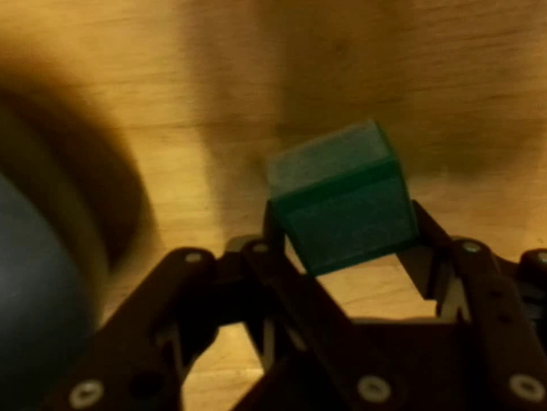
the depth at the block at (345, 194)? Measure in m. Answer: Approximately 0.130 metres.
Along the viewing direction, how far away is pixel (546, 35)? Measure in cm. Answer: 15.6 centimetres from the camera.
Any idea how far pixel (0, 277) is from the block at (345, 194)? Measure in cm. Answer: approx 18.2 centimetres
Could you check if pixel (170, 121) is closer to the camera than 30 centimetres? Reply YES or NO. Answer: YES
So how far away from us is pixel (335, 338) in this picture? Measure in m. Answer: Around 0.079 metres.
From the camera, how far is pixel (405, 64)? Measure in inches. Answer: Its depth is about 6.4 inches.
